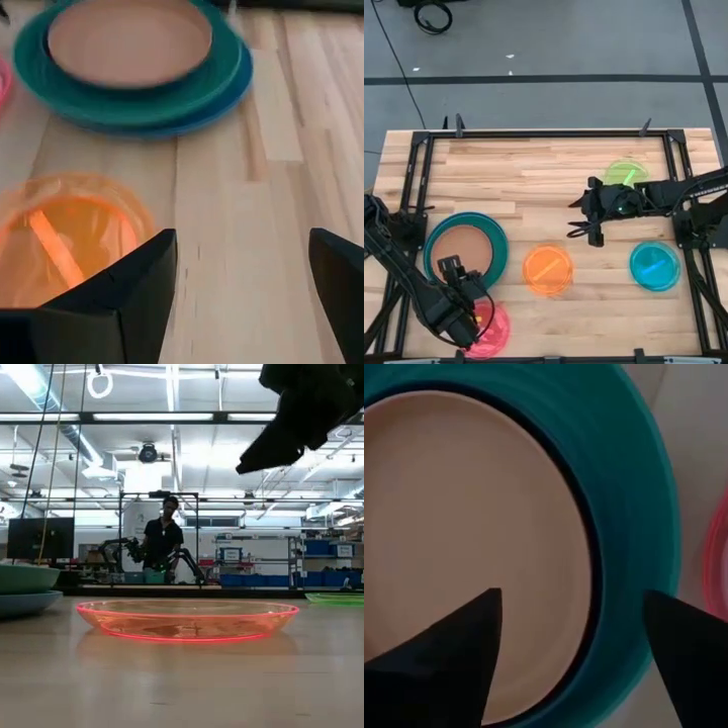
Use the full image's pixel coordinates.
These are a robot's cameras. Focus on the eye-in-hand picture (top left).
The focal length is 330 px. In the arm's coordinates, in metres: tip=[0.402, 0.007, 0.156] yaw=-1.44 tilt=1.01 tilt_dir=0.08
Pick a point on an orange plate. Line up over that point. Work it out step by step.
Orange plate: at (47, 252)
Where the gripper would land: (213, 344)
Gap right in the image ≈ -0.138 m
Gap up in the image ≈ 0.067 m
Image right, in the arm's axes = (cos(yaw), sin(yaw)) = (cos(-1.44), sin(-1.44)) = (0.130, -0.991)
Image up, in the arm's axes = (-sin(yaw), cos(yaw)) = (0.991, 0.130)
Move = gap right × image right + gap up × image up = -0.138 × (0.130, -0.991) + 0.067 × (0.991, 0.130) = (0.048, 0.145) m
New position = tip + move = (0.402, 0.007) + (0.048, 0.145) = (0.450, 0.152) m
Distance to move = √(0.048² + 0.145²) = 0.153 m
Lined up already (within 0.02 m)? 0.153 ≥ 0.02, so no
